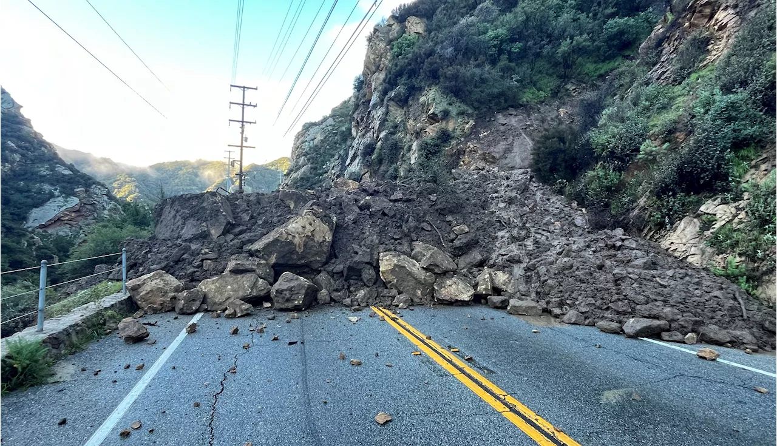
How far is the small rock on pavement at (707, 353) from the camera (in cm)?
473.8
